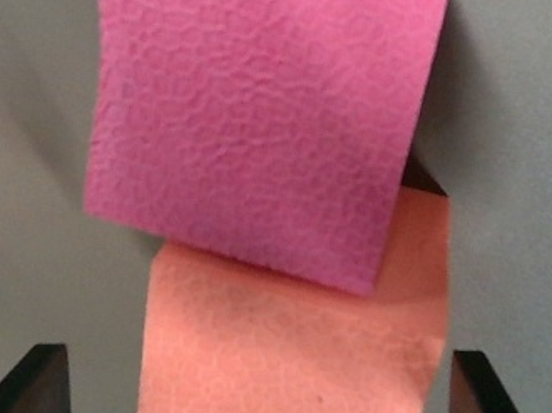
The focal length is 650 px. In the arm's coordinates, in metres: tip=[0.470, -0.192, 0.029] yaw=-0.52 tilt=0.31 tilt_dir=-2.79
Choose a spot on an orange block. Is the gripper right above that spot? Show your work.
Orange block: pixel (286, 385)
Where the gripper would land: (260, 382)
Offset right in the image: about 0.013 m
Offset up in the image: about 0.021 m
Image right, in the arm's axes = (cos(yaw), sin(yaw)) = (cos(-0.52), sin(-0.52)) = (0.868, -0.497)
Image up, in the arm's axes = (-sin(yaw), cos(yaw)) = (0.497, 0.868)
Move = offset right * image right + offset up * image up = 0.013 * (0.868, -0.497) + 0.021 * (0.497, 0.868) = (0.022, 0.012) m
Target = tip + move = (0.470, -0.192) + (0.022, 0.012) = (0.492, -0.180) m
Length of the move = sqrt(0.022^2 + 0.012^2) = 0.025 m
Lined up (within 0.02 m)? 0.025 >= 0.02, so no
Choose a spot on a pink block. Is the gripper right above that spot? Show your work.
Pink block: pixel (268, 42)
Where the gripper would land: (260, 382)
Offset right in the image: about 0.012 m
Offset up in the image: about 0.091 m
Image right, in the arm's axes = (cos(yaw), sin(yaw)) = (cos(-0.52), sin(-0.52)) = (0.868, -0.497)
Image up, in the arm's axes = (-sin(yaw), cos(yaw)) = (0.497, 0.868)
Move = offset right * image right + offset up * image up = 0.012 * (0.868, -0.497) + 0.091 * (0.497, 0.868) = (0.056, 0.073) m
Target = tip + move = (0.470, -0.192) + (0.056, 0.073) = (0.526, -0.119) m
Length of the move = sqrt(0.056^2 + 0.073^2) = 0.092 m
Lined up (within 0.02 m)? 0.092 >= 0.02, so no
